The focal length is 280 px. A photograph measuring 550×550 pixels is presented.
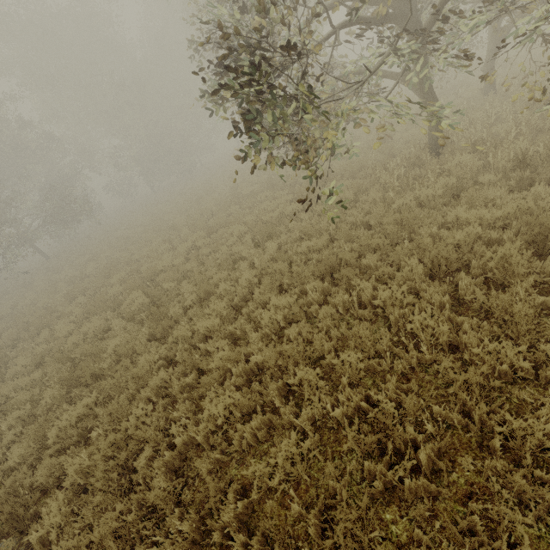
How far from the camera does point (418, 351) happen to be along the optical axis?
4.29 metres

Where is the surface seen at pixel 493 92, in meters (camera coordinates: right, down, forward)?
(8.70, -7.27, 10.95)

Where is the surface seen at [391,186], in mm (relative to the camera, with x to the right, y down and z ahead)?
(3239, -2474, 7648)

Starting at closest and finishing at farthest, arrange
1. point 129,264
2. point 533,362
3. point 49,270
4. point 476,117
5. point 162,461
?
point 533,362, point 162,461, point 476,117, point 129,264, point 49,270

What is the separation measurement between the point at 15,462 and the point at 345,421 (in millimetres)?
6832

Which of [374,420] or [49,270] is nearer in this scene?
[374,420]

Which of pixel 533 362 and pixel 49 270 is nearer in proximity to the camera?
pixel 533 362

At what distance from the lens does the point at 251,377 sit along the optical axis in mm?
5188

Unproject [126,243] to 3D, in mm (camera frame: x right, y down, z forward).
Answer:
(-10175, -2153, 18875)

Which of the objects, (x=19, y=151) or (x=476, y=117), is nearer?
(x=476, y=117)

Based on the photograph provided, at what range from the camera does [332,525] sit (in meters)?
2.89

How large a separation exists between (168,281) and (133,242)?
9.34 meters

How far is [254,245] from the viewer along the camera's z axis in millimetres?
10172

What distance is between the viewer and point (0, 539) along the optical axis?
4.40 metres

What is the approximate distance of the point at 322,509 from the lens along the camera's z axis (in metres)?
3.21

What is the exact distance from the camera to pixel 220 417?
4.69 meters

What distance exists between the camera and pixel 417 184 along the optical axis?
7.27 meters

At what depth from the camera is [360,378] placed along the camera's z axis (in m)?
4.34

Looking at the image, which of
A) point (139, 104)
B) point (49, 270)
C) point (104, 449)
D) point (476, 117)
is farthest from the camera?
point (139, 104)

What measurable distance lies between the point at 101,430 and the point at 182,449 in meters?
2.08

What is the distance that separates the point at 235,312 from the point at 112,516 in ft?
14.4

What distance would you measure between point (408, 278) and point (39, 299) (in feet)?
62.3
